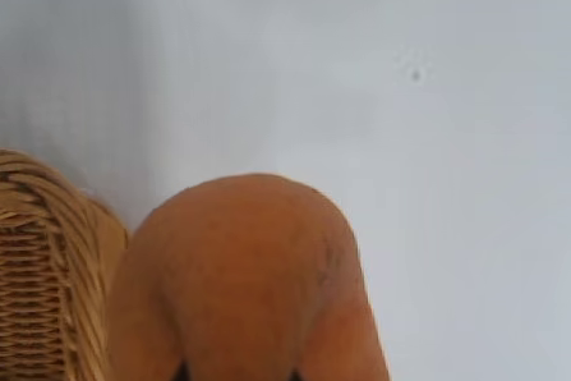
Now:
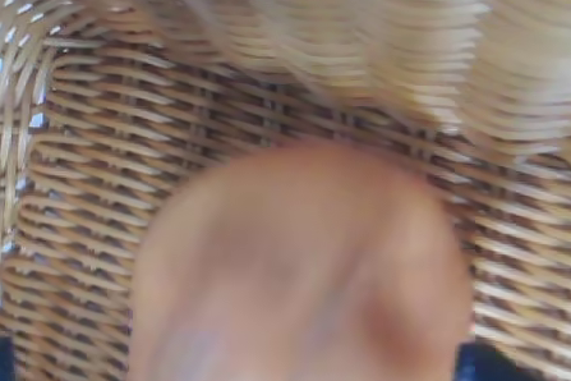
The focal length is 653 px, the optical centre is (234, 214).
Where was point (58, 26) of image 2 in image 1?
out of view
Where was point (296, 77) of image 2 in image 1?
out of view
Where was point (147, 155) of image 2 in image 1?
out of view
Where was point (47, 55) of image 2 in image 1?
out of view
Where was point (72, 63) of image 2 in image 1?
out of view
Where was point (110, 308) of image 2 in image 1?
out of view
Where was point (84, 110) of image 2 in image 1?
out of view
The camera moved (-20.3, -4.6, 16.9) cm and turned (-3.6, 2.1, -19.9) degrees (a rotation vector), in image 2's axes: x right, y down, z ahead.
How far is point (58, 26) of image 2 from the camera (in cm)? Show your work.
Match in image 1: out of view, so can't triangulate
Depth ≈ 19.2 cm
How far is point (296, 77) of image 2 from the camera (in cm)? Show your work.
Match in image 1: out of view, so can't triangulate
Depth ≈ 16.8 cm
